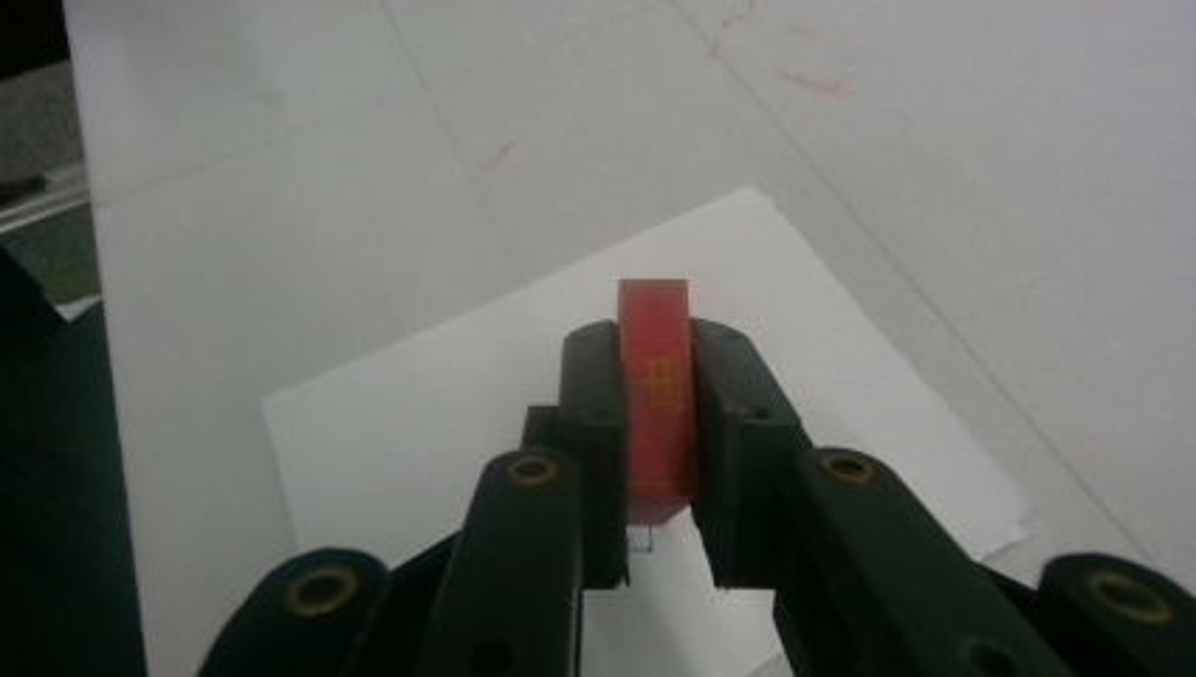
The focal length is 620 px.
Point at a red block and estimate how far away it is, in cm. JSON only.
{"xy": [653, 300], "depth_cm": 10.3}
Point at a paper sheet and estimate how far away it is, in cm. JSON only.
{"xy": [387, 430], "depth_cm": 14.8}
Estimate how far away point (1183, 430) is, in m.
0.142
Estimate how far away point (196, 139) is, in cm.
19.4
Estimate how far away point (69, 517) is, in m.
0.204
